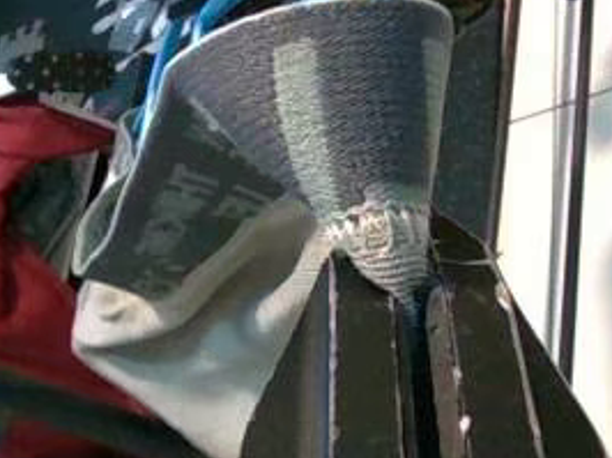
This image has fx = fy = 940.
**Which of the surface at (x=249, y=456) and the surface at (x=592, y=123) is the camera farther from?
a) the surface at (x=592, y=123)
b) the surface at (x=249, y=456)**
a) the surface at (x=592, y=123)

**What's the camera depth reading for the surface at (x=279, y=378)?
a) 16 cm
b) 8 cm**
b) 8 cm

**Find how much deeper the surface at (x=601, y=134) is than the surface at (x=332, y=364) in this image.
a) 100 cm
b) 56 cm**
a) 100 cm

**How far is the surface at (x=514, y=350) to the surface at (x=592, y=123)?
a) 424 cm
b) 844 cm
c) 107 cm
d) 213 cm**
c) 107 cm

